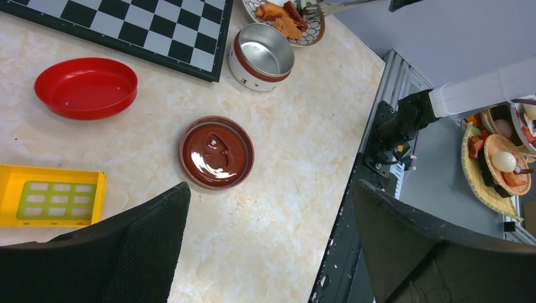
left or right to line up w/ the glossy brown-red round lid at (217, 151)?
left
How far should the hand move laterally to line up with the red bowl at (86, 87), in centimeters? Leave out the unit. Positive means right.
-25.3
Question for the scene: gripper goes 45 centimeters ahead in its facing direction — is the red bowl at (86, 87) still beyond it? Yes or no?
No.
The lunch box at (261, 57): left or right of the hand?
left
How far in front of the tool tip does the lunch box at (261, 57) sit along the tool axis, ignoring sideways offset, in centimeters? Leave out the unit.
40.5
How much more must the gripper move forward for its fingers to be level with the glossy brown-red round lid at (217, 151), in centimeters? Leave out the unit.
19.4
